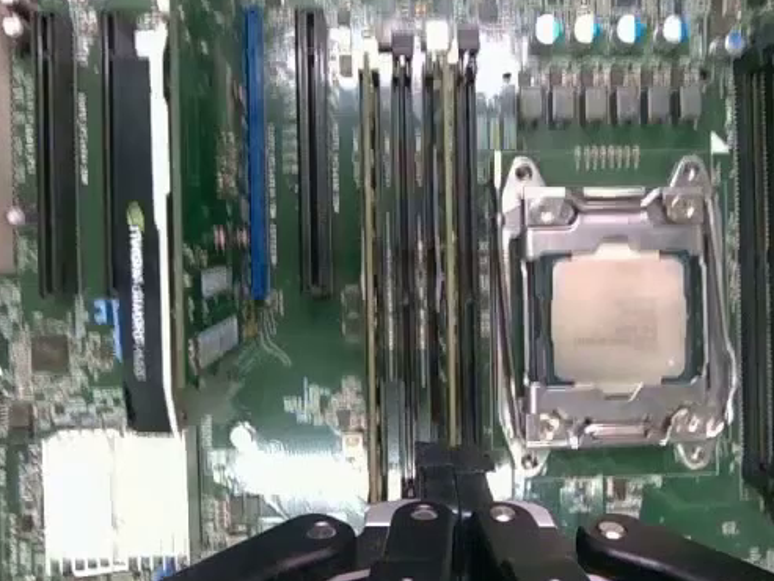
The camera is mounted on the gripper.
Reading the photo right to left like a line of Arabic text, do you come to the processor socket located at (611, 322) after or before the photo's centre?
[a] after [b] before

b

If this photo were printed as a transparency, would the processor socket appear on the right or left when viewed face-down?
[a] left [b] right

a

